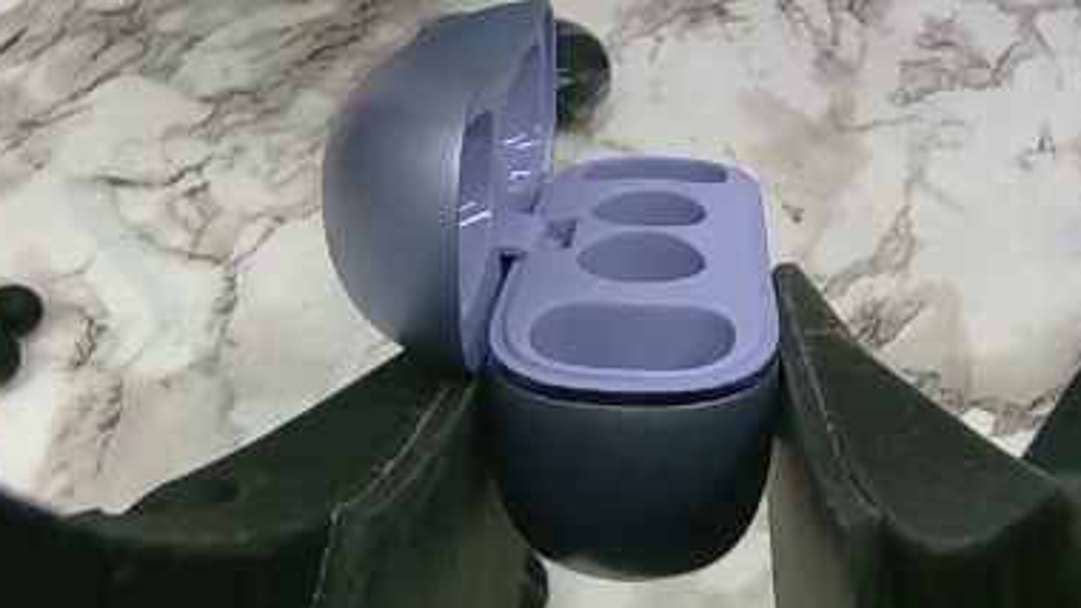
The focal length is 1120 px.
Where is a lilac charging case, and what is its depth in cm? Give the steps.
Pixel: (606, 286)
Opposite edges: (410, 43), (751, 514)
Size in the image = √((751 - 410)² + (514 - 43)²) = 581 px
True size ≈ 5.5 cm
Distance from the camera = focal length · true size / size in the image = 1120 · 5.5 / 581 = 10.6 cm
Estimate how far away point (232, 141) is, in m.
0.33
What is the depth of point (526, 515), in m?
0.10
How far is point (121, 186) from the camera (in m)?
0.31
